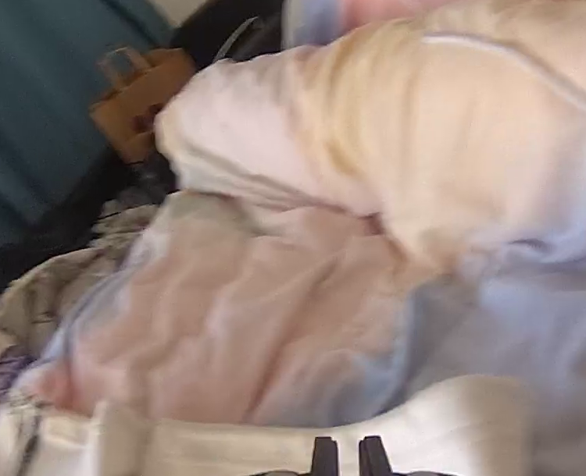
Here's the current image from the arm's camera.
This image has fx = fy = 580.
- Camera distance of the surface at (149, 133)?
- 1469 mm.
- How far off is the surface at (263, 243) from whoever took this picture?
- 461 mm.
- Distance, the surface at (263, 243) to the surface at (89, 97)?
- 1379 mm.
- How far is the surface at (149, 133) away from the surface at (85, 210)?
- 269 mm.
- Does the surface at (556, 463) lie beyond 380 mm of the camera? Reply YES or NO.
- NO.
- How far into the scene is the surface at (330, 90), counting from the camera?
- 412 mm.
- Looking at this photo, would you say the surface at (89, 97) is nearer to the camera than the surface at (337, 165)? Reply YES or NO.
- NO.
